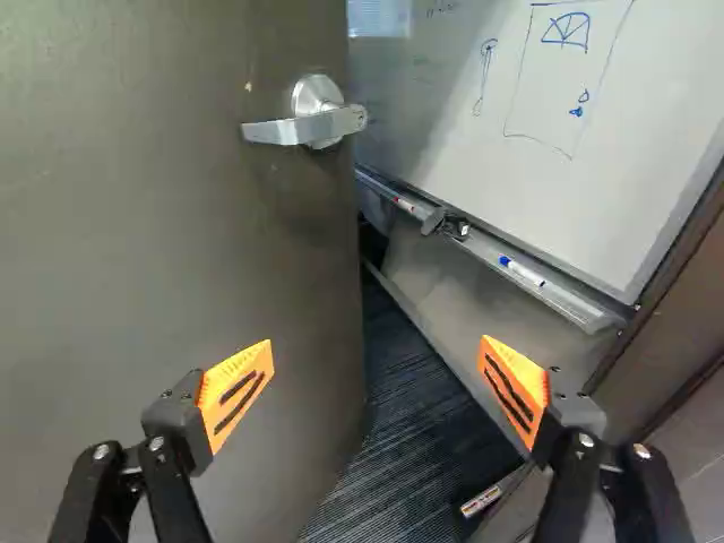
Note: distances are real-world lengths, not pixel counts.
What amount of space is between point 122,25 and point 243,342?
0.342 metres

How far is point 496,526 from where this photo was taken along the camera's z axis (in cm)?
49.2

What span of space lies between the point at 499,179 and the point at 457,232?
0.184m

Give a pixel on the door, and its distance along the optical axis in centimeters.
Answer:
(137, 260), 25.1 centimeters

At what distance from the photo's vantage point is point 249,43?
0.858 feet

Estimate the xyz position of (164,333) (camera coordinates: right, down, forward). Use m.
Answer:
(-0.229, 0.056, 0.294)

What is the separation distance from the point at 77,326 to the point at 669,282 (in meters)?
0.478

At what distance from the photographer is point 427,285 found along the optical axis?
1303 mm

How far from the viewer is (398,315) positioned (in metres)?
1.489

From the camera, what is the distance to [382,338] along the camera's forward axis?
4.445 feet

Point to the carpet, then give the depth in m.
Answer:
(396, 424), 1.019 m

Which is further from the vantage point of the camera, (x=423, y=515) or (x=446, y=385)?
(x=446, y=385)

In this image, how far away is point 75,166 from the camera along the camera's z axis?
0.196m

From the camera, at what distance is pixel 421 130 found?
0.872m

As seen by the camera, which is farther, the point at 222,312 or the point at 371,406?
the point at 371,406

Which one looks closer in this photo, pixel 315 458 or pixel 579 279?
pixel 579 279

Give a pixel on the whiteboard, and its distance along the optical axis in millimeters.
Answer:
(475, 102), 654 millimeters

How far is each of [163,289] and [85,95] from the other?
0.170 m

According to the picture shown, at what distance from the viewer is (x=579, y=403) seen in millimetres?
114

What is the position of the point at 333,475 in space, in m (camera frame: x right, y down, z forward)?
(-0.120, 0.598, 0.824)
